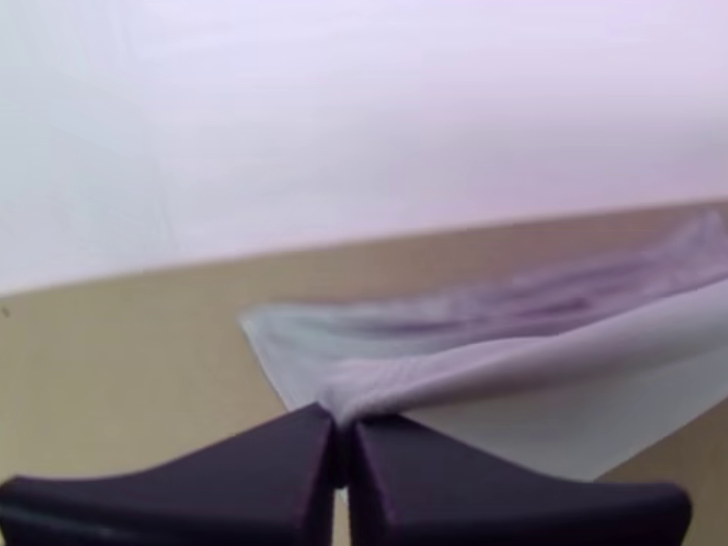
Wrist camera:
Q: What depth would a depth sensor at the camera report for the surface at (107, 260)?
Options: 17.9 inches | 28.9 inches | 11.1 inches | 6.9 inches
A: 17.9 inches
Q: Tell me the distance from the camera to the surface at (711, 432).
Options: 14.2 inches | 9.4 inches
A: 14.2 inches
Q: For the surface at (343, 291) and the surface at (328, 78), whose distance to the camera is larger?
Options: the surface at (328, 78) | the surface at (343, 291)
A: the surface at (343, 291)
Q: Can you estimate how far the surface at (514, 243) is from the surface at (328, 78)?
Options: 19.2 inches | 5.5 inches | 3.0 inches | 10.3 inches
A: 10.3 inches
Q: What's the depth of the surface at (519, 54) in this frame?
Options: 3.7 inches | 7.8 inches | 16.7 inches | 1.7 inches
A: 16.7 inches
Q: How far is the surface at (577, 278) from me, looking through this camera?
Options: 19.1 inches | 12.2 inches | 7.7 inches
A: 19.1 inches
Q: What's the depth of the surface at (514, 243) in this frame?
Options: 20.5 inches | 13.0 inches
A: 20.5 inches
